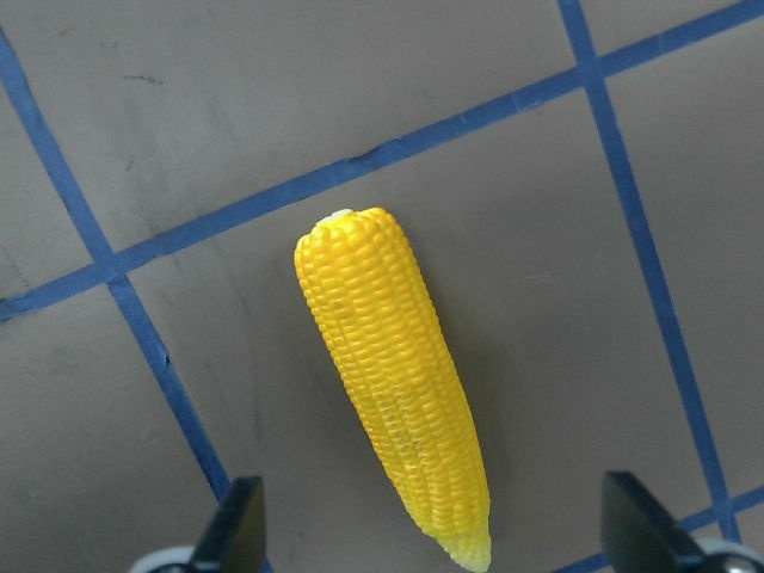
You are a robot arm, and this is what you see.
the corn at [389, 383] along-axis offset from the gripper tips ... 6.8 cm
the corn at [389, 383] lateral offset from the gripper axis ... left: 1.1 cm
